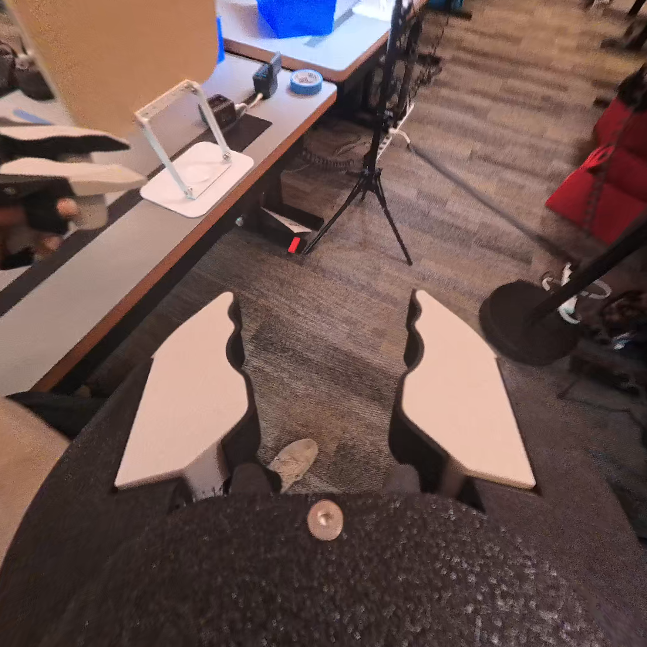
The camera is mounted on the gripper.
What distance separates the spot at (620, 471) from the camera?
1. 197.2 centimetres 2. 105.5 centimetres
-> 2
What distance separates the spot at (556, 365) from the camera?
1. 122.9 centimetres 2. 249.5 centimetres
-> 1
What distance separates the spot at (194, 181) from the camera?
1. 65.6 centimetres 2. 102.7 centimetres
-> 1
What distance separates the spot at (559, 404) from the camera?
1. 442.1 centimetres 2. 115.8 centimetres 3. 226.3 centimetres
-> 2
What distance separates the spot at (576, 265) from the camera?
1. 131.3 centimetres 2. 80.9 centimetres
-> 1
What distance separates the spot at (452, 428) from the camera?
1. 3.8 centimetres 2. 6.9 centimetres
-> 2
